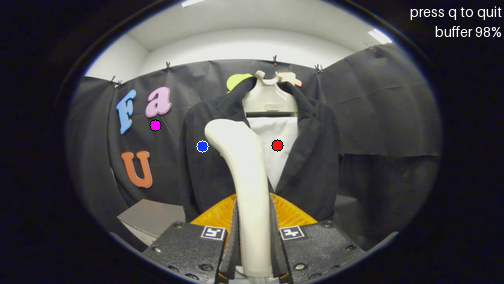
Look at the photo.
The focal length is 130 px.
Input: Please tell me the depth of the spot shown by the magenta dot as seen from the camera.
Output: Estimated at 55.5 centimetres.
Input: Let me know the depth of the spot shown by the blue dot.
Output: The spot shown by the blue dot sits about 23.5 centimetres away.
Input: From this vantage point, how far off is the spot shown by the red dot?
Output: Approximately 25.2 centimetres.
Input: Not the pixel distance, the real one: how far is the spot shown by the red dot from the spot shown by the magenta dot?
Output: It comes to 70.2 centimetres.
